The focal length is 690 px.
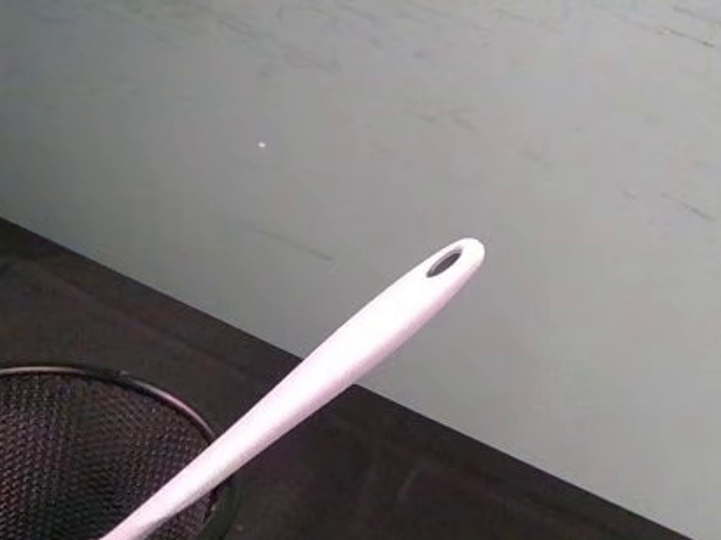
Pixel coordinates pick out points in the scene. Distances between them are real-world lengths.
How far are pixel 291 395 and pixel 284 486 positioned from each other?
0.18 metres

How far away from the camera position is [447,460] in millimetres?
396

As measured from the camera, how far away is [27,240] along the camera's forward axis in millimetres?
472

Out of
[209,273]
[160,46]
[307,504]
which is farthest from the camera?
[209,273]

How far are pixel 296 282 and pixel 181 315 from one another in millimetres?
344

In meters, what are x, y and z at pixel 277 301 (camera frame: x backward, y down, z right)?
(-0.801, 0.037, -0.096)

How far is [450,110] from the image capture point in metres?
0.68

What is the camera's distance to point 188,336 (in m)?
0.43

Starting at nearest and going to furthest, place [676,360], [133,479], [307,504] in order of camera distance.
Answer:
[133,479] → [307,504] → [676,360]

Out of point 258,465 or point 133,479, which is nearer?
point 133,479

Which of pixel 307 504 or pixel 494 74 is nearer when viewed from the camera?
pixel 307 504

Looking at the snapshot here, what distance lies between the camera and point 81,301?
428mm

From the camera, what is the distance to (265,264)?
792 mm

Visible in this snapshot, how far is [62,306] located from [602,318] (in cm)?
50.6

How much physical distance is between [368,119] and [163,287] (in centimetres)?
33.2

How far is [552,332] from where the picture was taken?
0.71 meters

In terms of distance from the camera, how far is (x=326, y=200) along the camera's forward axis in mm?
747

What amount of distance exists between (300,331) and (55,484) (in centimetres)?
59.0

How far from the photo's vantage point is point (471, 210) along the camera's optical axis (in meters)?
0.70

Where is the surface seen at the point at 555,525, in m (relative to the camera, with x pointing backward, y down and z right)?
(-0.373, 0.143, 0.109)

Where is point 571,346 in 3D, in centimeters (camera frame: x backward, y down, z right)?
(-71.0, 8.0, 21.9)

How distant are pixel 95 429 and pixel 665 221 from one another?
22.77 inches

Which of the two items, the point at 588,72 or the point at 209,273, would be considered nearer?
the point at 588,72
